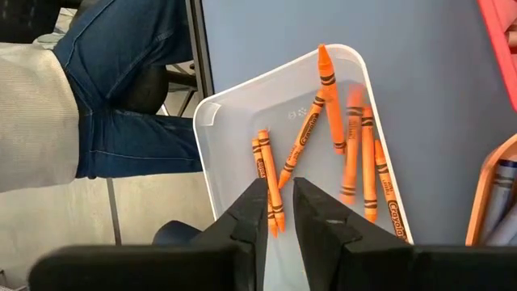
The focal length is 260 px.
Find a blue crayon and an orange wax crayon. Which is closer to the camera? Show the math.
Blue crayon: pixel (498, 204), depth ≈ 15.6 cm
Orange wax crayon: pixel (264, 141), depth ≈ 23.7 cm
Compare the depths: 15.6 < 23.7
Closer to the camera: blue crayon
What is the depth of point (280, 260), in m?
0.239
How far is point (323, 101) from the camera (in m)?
0.211
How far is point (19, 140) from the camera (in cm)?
52.3
